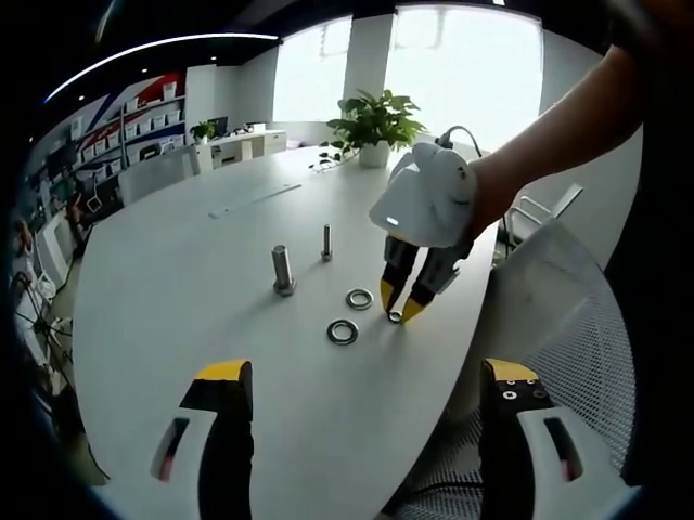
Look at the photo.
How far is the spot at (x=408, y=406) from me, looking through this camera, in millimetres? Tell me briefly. I'd say 189 millimetres.
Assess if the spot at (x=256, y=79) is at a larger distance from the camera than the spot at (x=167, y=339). Yes.
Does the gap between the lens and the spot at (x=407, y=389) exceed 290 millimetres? No.
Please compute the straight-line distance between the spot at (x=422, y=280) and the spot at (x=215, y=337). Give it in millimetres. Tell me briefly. It's about 249 millimetres.
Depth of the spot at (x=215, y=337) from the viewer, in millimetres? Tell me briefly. Depth: 228 millimetres.
